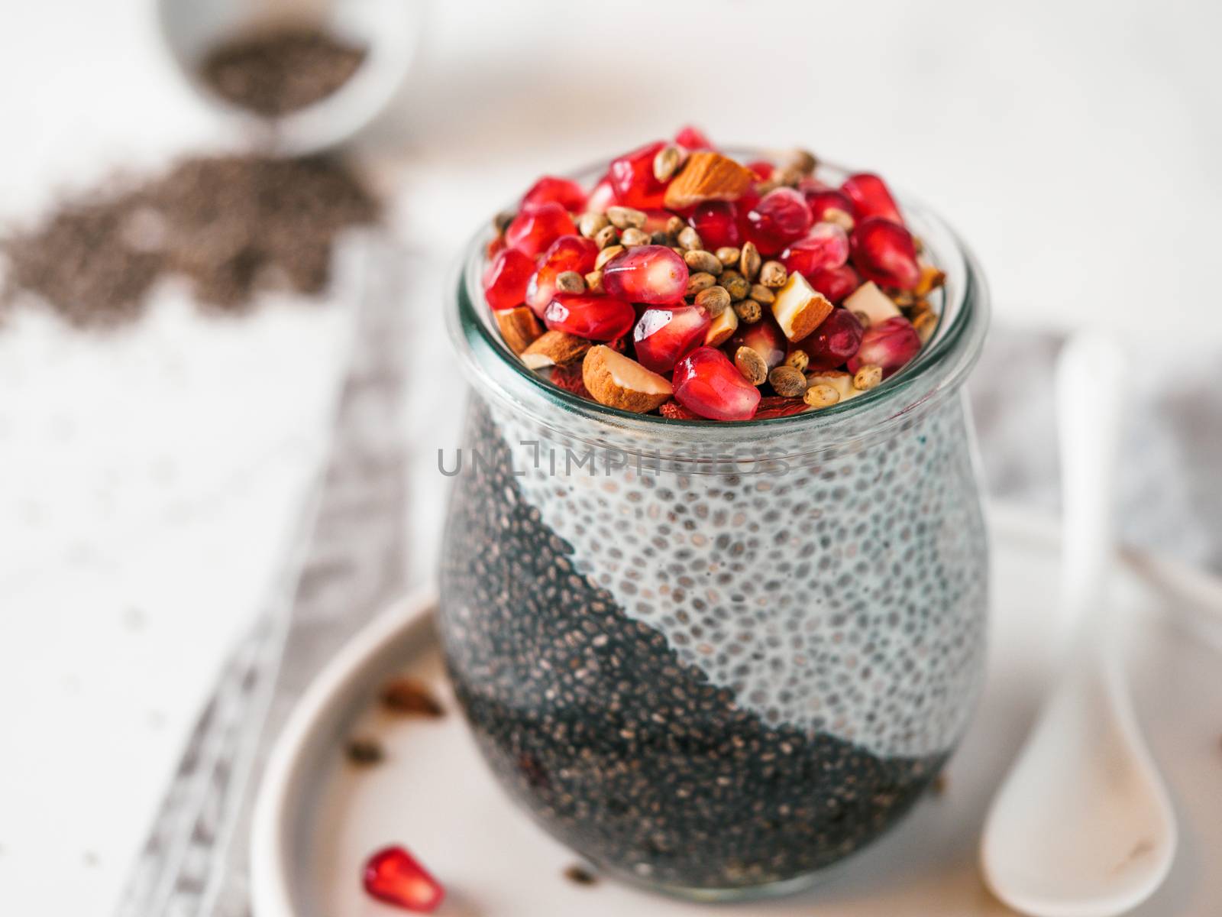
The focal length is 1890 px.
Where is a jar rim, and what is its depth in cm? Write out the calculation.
Position in the image: (879, 400)
Opposite edges: (464, 364), (981, 338)
Span in the image = √((981 − 464)² + (364 − 338)²) = 518 px
True span ≈ 6.6 cm
Distance from the camera = focal length × true span / span in the image = 1890 × 6.6 / 518 = 24.1 cm
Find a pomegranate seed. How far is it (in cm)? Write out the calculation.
Position in the image: (589, 315)
Opposite edges: (544, 312), (635, 319)
Span in the image = √((635 − 544)² + (319 − 312)²) = 91 px
True span ≈ 1.1 cm
Distance from the camera = focal length × true span / span in the image = 1890 × 1.1 / 91 = 22.8 cm
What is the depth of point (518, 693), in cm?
25.8
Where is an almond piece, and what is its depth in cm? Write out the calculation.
Position in the image: (622, 382)
Opposite edges: (582, 364), (665, 401)
Span in the image = √((665 − 582)² + (401 − 364)²) = 91 px
True span ≈ 1.1 cm
Distance from the camera = focal length × true span / span in the image = 1890 × 1.1 / 91 = 22.8 cm
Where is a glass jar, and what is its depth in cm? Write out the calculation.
Position in the image: (719, 605)
Opposite edges: (460, 694), (977, 523)
Span in the image = √((977 − 460)² + (694 − 523)²) = 545 px
True span ≈ 7.2 cm
Distance from the camera = focal length × true span / span in the image = 1890 × 7.2 / 545 = 25.0 cm
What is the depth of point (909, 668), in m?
0.25
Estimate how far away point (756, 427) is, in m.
0.23
